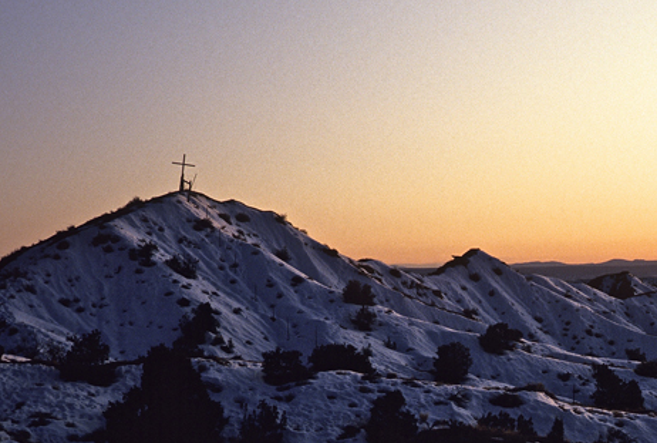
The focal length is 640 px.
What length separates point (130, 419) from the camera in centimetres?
2089

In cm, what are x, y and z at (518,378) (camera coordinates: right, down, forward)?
(1316, 1087, 4281)

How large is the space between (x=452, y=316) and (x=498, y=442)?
45788 millimetres

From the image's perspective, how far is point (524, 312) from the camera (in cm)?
7470

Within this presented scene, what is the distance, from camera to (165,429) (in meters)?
19.9

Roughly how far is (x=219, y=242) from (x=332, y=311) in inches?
568

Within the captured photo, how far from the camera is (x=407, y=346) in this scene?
4713cm

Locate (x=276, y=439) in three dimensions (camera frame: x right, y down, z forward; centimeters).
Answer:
(-184, 778, 2268)

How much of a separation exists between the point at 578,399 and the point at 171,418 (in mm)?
27859

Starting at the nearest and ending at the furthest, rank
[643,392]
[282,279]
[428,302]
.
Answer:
[643,392] → [282,279] → [428,302]

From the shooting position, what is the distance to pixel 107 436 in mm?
22458

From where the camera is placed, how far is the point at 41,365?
28.5 m

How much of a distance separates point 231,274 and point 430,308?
20.0 meters

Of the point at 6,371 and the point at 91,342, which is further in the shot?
the point at 91,342

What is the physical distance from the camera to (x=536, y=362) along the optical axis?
4512cm

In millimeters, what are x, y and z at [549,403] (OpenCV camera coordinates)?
(10260, 8461, 28429)

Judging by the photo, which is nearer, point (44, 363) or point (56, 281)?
point (44, 363)

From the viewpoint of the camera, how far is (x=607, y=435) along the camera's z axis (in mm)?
25332

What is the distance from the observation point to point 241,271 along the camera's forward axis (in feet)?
189

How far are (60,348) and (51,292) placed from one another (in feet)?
32.1

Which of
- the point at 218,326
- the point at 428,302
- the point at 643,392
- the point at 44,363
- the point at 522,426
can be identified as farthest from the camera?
the point at 428,302

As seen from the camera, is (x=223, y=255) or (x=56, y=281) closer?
(x=56, y=281)

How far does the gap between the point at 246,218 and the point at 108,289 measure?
24844 millimetres
